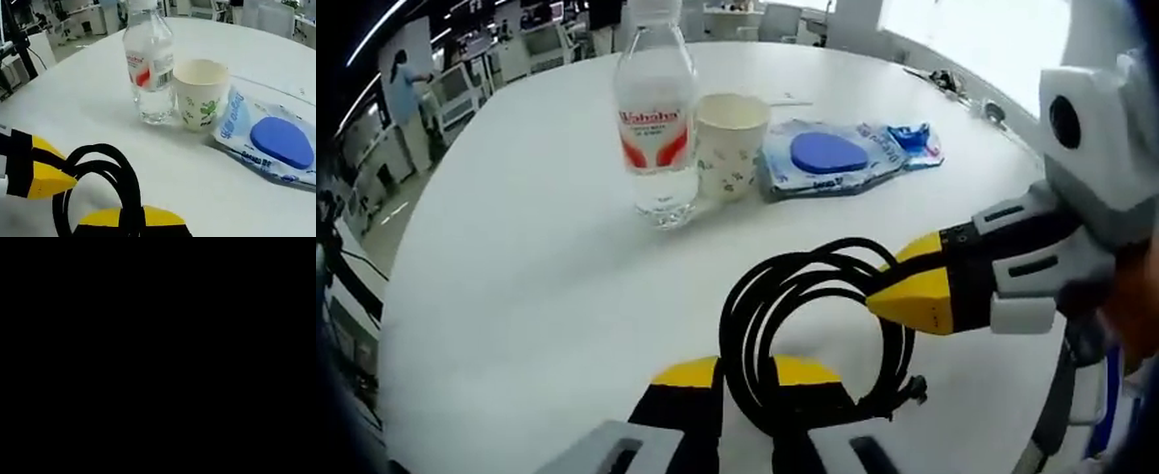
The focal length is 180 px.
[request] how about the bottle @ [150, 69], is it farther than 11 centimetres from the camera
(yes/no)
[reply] Yes
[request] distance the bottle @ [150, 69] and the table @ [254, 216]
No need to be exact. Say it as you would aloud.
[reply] Twenty centimetres
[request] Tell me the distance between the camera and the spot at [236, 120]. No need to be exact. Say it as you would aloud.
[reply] Twenty-three centimetres
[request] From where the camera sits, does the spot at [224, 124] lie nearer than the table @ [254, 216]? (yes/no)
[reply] No
